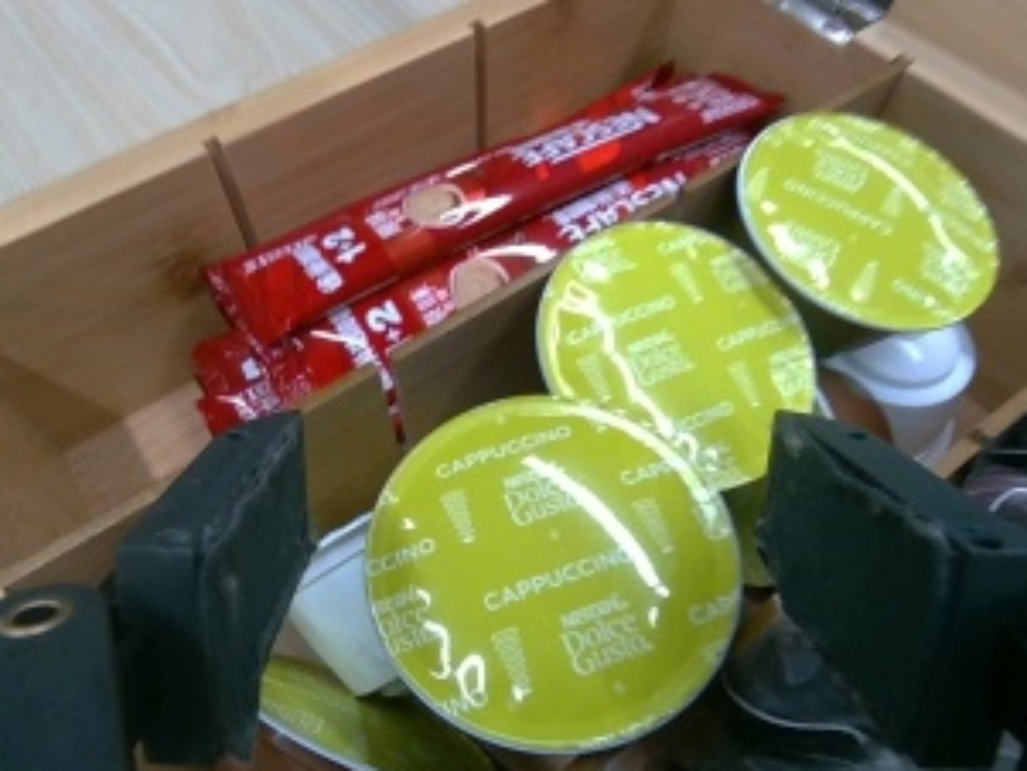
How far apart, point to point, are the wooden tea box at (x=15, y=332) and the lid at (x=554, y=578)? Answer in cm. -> 13.3 centimetres
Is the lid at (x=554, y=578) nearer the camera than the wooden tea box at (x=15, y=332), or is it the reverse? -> The lid
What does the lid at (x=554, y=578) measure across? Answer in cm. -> 5.1 centimetres
